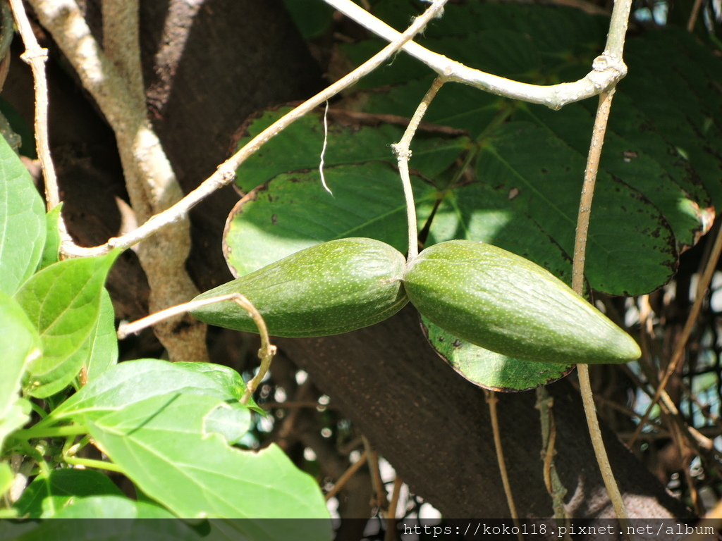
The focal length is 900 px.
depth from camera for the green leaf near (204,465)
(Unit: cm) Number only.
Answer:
25
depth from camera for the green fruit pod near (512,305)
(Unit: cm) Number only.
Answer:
26
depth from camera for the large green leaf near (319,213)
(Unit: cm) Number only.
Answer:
36
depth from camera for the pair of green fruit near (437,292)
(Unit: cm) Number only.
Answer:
27
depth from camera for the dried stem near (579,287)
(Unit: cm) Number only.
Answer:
31
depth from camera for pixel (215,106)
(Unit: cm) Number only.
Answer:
44
